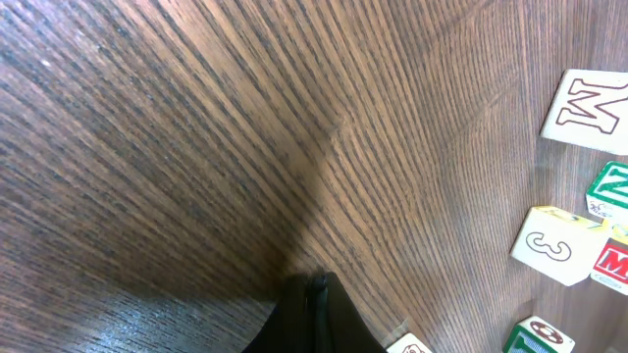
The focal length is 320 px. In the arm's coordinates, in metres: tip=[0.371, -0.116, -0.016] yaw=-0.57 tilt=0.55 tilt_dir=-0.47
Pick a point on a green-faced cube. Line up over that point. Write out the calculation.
Green-faced cube: pixel (606, 194)
Going straight down, the gripper lands at: (306, 282)
Offset right in the image ≈ 0.222 m
Offset up in the image ≈ -0.020 m (as if seen from straight overhead; perspective puts the point's pixel above the landing spot)
Image right, in the arm's axes = (cos(yaw), sin(yaw)) = (cos(-0.57), sin(-0.57)) = (0.842, -0.540)
Image up, in the arm's axes = (-sin(yaw), cos(yaw)) = (0.540, 0.842)
Move = offset right × image right + offset up × image up = 0.222 × (0.842, -0.540) + (-0.020) × (0.540, 0.842) = (0.176, -0.137) m
Goal = tip + move = (0.371, -0.116) + (0.176, -0.137) = (0.547, -0.253) m
Distance to move = √(0.176² + (-0.137)²) = 0.223 m
Lined up before moving (within 0.02 m)? 0.223 ≥ 0.02, so no
